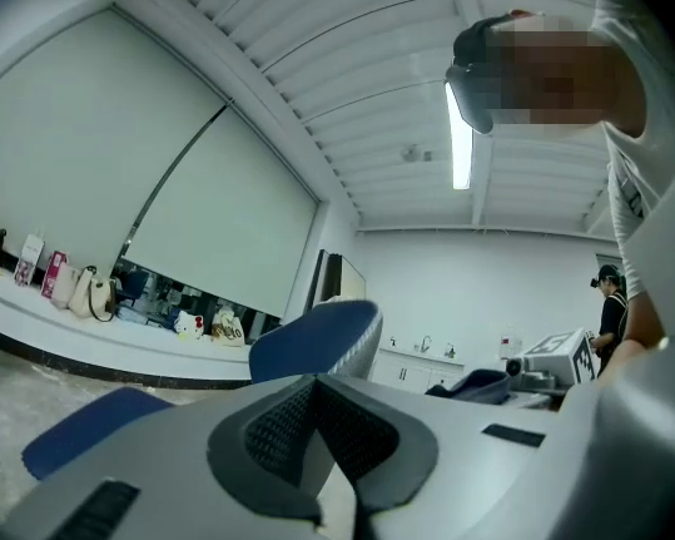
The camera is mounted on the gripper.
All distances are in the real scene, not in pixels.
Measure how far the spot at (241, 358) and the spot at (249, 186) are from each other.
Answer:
about 172.9 centimetres
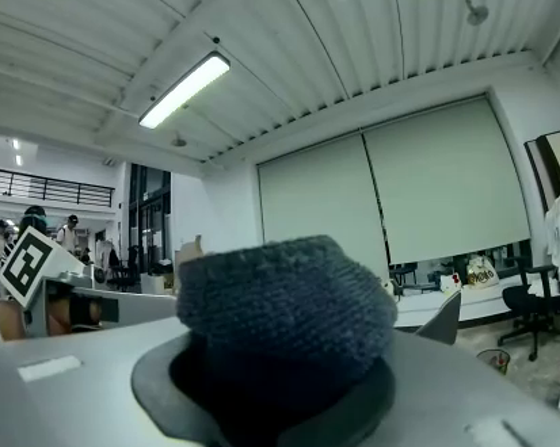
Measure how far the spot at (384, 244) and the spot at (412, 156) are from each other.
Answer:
about 115.3 centimetres
